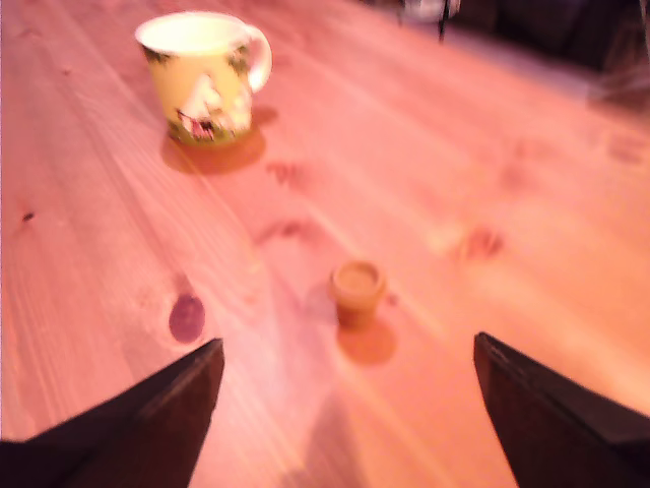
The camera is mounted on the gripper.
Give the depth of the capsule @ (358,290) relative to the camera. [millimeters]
Looks like 234 mm.
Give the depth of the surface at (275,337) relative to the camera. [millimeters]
Looks like 233 mm.
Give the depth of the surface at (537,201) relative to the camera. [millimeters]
Looks like 316 mm.
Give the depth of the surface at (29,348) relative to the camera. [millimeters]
Looks like 225 mm.
